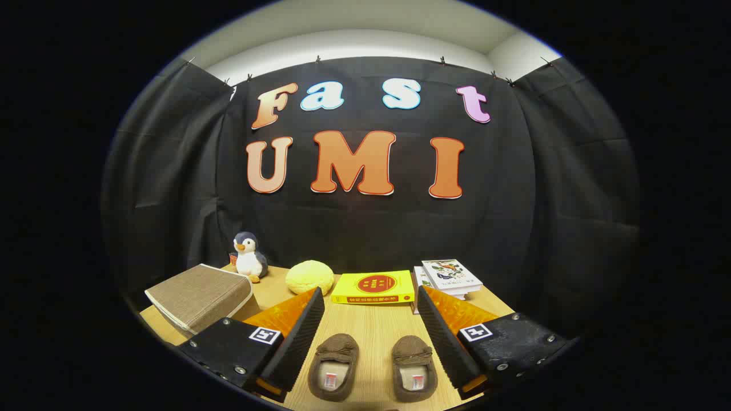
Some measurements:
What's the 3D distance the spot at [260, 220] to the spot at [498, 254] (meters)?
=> 1.259 m.
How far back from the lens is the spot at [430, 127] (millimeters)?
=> 753 mm.
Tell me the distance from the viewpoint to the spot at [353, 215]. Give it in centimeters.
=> 81.9 cm.
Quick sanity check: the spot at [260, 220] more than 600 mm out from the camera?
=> Yes.
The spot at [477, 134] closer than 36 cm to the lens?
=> No.
